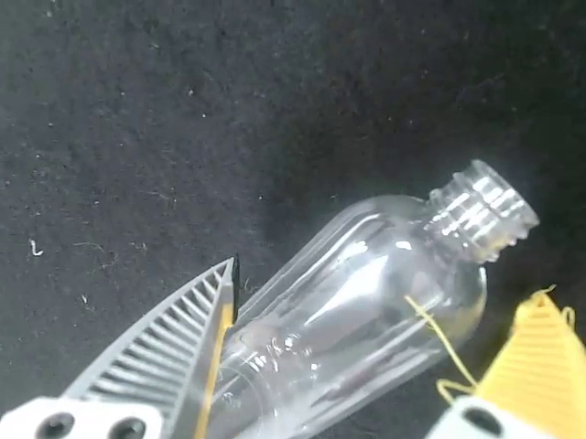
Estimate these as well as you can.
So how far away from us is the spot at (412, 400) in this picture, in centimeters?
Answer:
14.1 centimeters
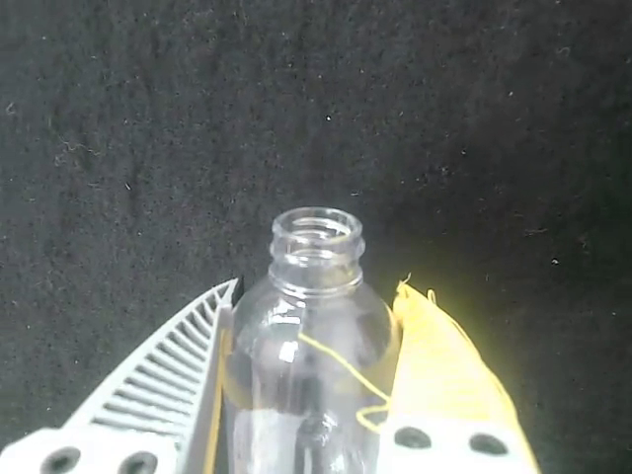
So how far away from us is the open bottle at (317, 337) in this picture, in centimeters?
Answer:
10.6 centimeters
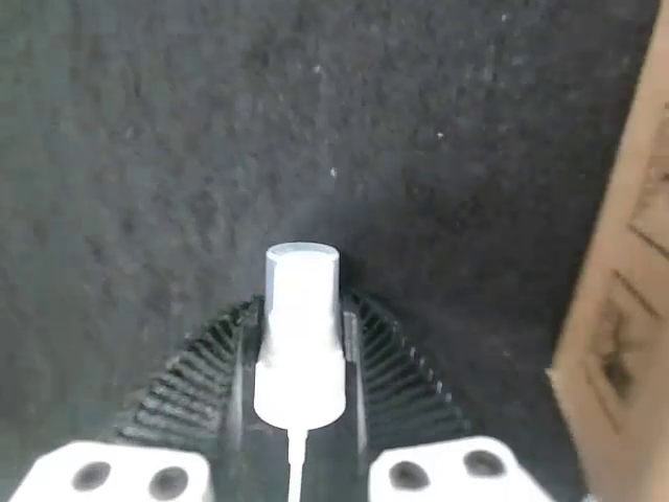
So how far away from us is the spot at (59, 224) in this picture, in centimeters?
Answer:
14.4 centimeters
